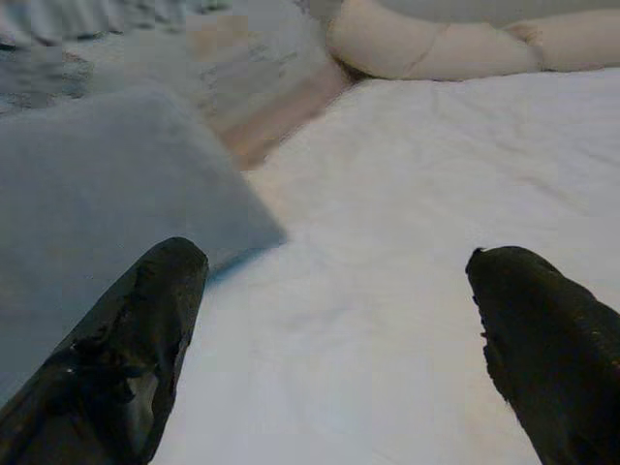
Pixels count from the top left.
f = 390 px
[request] Please tell me whether the grey pillow @ (98, 184) or the point at (576, 72) is farther from the camera.
[reply] The point at (576, 72).
[request] Estimate how far from the lens the point at (327, 77) is.
[reply] About 102.1 centimetres.
[request] Figure out whether the point at (135, 365) or the point at (558, 47) is nearer the camera.
[reply] The point at (135, 365).
[request] Now find how far the grey pillow @ (98, 184) is from the point at (558, 47).
[reply] About 102.3 centimetres.
[request] How far does the point at (576, 72) sit from the point at (327, 77)?
[reply] About 57.2 centimetres.
[request] What is the direct line distance between the point at (420, 437) and the point at (135, 365)?
[reply] About 26.4 centimetres.
[request] How far off is the point at (420, 437) from whoever took this picture?
[reply] About 27.1 centimetres.
[request] Report the point-to-point distance between the point at (182, 125) and the point at (375, 426).
[reply] About 34.2 centimetres.
